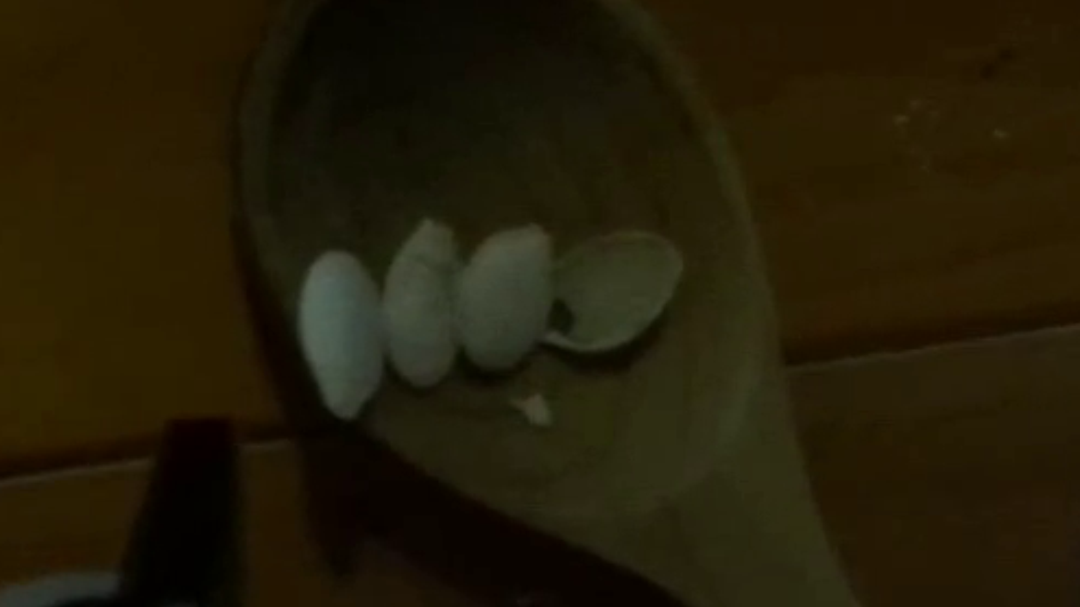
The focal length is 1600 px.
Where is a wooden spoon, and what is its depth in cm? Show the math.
Position in the image: (470, 97)
Edge pixels: (401, 459), (775, 327)
Span in the image = √((775 − 401)² + (459 − 327)²) = 397 px
Actual span ≈ 4.8 cm
Depth = focal length × actual span / span in the image = 1600 × 4.8 / 397 = 19.3 cm
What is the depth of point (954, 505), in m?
0.218
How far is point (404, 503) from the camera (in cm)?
19.2
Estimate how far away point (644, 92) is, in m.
0.182
